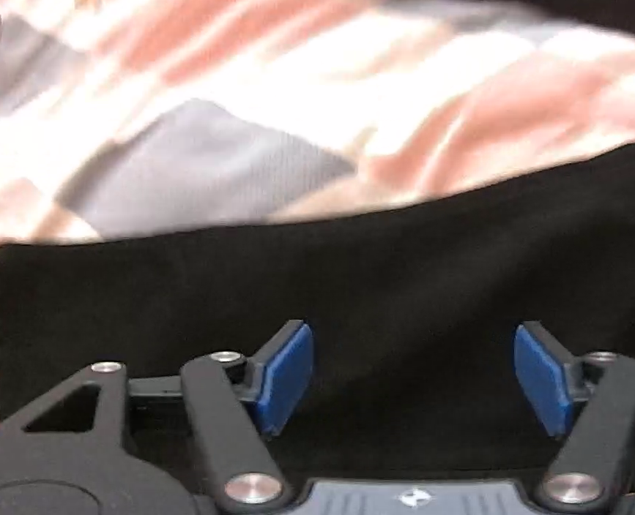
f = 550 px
the point at [148, 53] depth (centimeters):
39.6
the point at [305, 173] depth (centimeters):
33.2
nearest to cam (the point at [407, 355]|the point at [305, 131]):
point at [407, 355]
